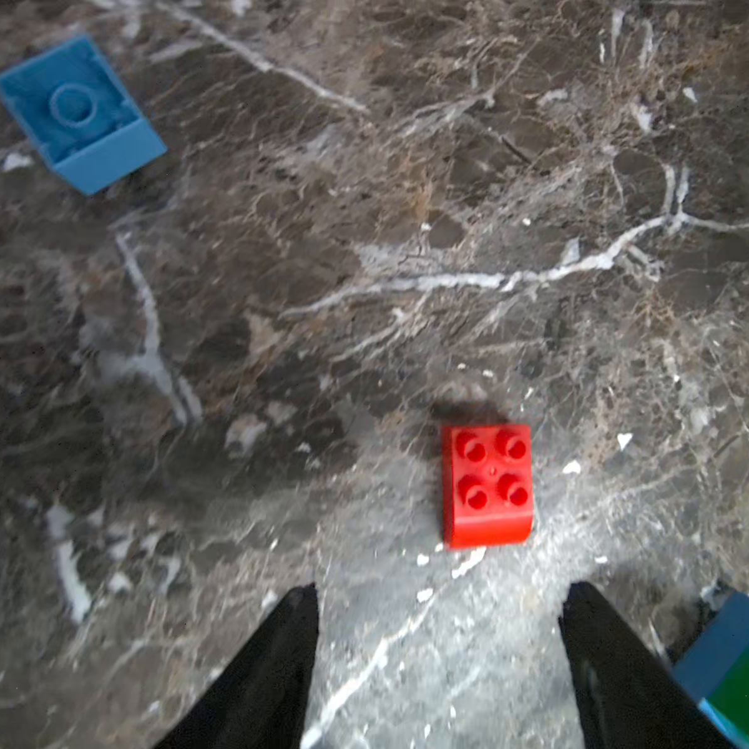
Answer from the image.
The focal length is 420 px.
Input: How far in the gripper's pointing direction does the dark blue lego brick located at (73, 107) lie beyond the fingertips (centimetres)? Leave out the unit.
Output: 9.6
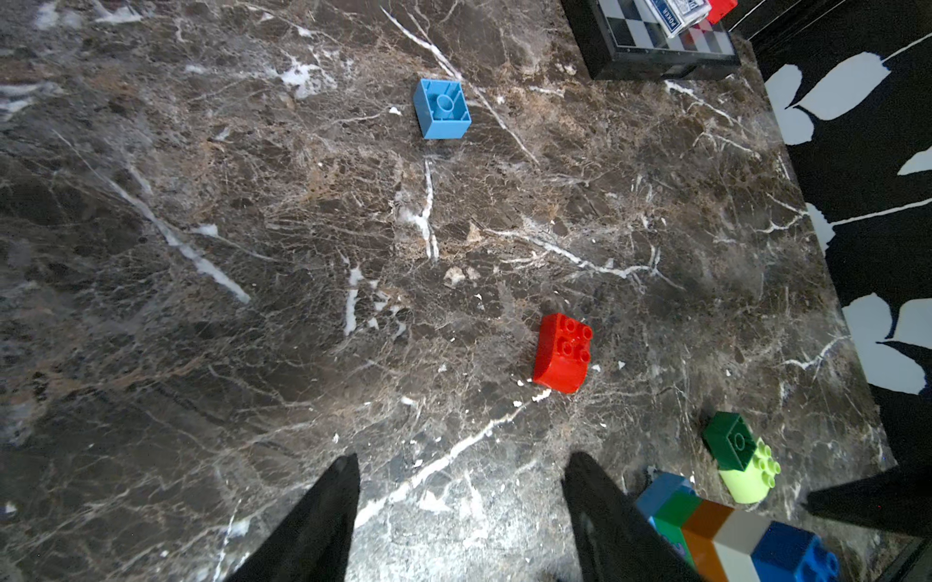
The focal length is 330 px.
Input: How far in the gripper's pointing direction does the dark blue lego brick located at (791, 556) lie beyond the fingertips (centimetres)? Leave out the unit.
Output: 2.9
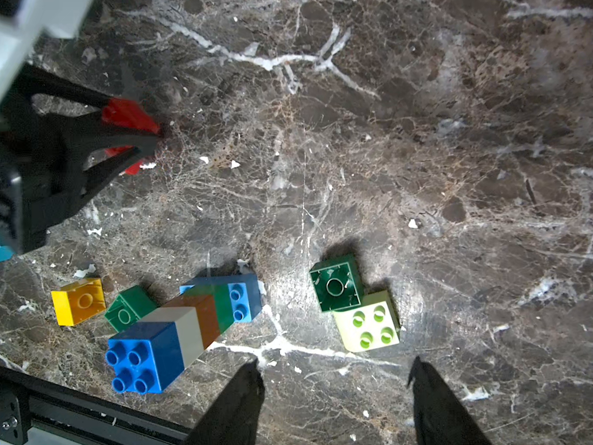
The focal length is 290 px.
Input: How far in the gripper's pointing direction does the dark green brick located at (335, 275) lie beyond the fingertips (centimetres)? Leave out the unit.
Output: 11.0
